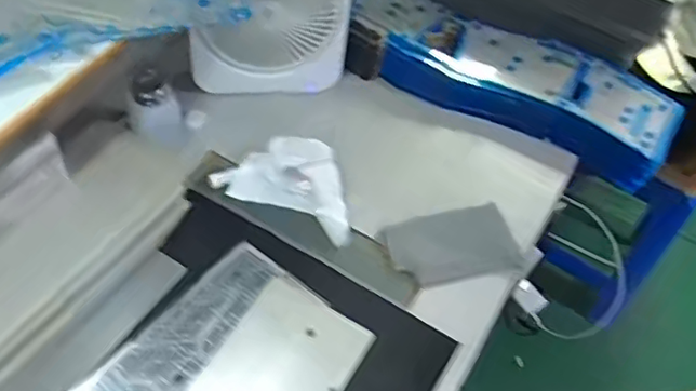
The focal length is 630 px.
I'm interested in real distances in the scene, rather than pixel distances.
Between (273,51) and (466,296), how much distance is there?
383mm

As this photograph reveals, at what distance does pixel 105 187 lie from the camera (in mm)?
634

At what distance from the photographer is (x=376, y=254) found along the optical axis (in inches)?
28.15

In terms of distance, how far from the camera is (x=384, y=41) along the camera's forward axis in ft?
2.87

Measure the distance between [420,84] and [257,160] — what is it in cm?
27.0

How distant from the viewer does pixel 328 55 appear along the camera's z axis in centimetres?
81.2

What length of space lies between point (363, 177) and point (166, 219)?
0.30 metres

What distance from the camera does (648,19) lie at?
33.97 inches

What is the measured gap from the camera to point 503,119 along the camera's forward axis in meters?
0.89

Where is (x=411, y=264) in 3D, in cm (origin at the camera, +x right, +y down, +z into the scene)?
(6.9, 7.7, 70.8)

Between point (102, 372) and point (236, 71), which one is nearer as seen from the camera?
point (102, 372)

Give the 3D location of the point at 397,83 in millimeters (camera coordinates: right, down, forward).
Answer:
(66, -154, 891)

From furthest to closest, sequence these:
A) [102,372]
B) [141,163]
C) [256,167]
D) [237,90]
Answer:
[237,90] → [256,167] → [141,163] → [102,372]

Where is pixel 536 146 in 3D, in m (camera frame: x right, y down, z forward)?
(0.250, -0.065, 0.879)

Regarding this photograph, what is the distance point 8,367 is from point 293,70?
1.598 feet

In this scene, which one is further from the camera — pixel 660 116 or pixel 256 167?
pixel 660 116

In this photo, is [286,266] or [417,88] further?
[417,88]

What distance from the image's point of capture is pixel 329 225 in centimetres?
71.9

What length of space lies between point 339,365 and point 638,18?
23.85 inches

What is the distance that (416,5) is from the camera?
929 mm

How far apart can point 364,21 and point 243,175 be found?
0.29m

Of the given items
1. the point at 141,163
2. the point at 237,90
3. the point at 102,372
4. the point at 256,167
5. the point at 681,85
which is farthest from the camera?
the point at 681,85

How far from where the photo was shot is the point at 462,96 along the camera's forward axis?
34.70 inches
